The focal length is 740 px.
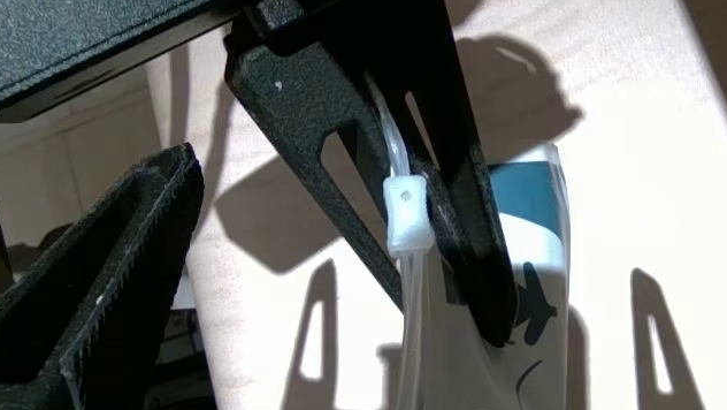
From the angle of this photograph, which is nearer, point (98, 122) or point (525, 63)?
point (525, 63)

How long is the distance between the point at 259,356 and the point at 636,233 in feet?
0.454

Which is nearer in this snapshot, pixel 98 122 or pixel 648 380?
pixel 648 380

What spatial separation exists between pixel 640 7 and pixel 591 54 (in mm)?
26

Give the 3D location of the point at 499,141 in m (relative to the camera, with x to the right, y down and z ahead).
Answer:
(0.050, -0.024, 0.269)

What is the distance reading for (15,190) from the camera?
3.927 feet

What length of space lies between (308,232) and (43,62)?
0.588 ft

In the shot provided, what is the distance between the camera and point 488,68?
277mm

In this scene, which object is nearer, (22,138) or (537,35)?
(537,35)

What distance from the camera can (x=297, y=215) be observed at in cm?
27.1

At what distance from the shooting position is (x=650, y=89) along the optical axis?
263 millimetres

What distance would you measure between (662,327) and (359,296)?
4.05 inches

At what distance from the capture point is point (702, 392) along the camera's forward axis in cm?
23.3

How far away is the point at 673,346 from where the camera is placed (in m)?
0.238

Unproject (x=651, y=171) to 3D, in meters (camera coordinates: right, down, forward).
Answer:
(0.102, -0.012, 0.255)

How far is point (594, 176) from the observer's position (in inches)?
10.18

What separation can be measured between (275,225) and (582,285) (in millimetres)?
111

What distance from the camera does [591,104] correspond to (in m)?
0.265

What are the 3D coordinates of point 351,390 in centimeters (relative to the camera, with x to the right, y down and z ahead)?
(-0.4, 6.2, 25.3)

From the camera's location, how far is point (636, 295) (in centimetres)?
24.5

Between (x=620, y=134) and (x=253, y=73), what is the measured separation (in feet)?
0.557
